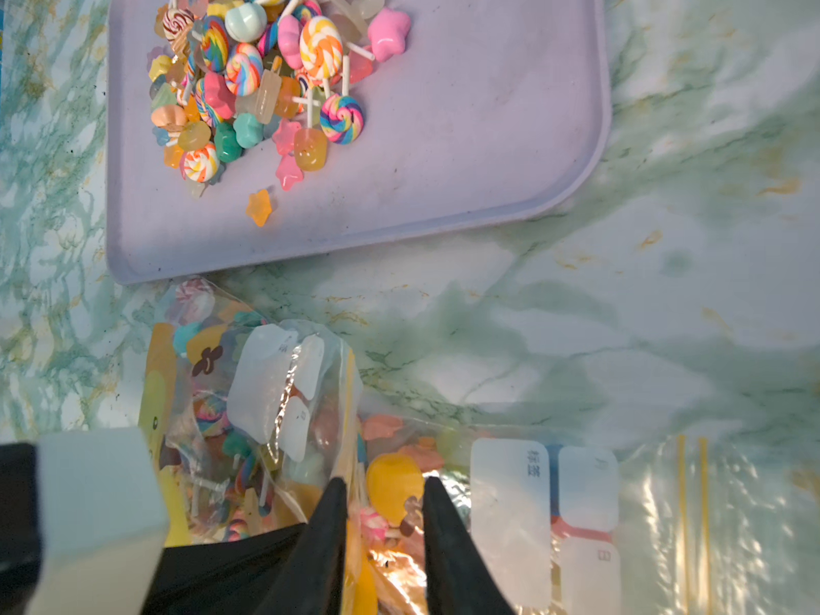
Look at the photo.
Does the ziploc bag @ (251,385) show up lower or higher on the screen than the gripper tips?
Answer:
The ziploc bag @ (251,385) is higher in the photo.
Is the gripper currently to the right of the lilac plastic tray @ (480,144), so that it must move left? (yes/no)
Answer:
no
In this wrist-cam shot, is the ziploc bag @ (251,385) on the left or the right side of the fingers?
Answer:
Left, no doubt.
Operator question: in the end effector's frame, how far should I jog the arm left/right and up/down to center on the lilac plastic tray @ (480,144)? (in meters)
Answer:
Shift 0.049m right and 0.077m up.
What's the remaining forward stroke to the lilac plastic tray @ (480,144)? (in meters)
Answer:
0.118m forward.
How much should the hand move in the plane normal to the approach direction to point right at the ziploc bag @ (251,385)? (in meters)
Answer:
You'd move 0.066m left and 0.030m down.
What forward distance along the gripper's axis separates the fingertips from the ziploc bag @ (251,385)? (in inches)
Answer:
3.2in from the fingertips.
